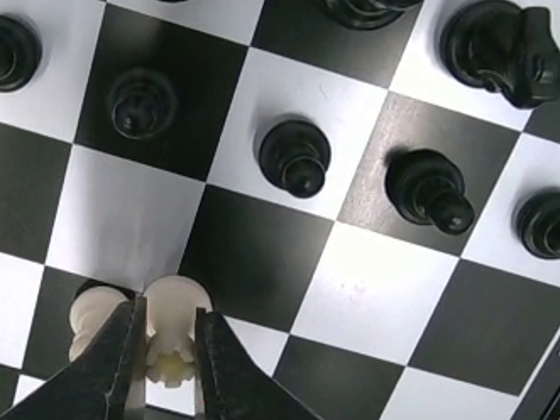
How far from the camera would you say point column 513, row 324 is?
0.17 metres
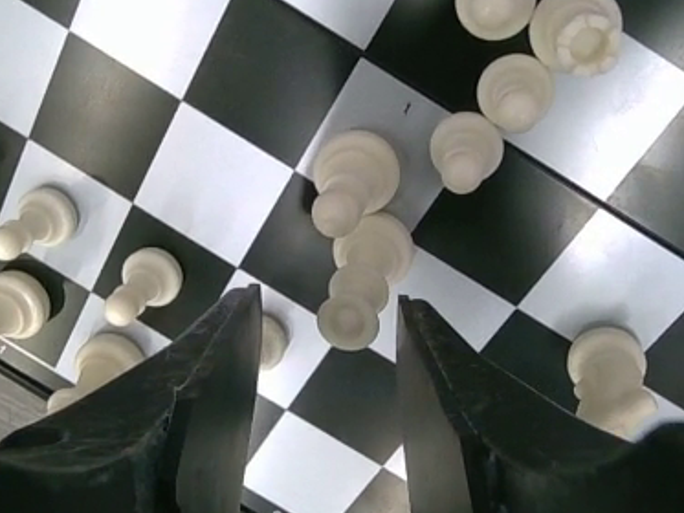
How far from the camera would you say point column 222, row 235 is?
0.18 metres
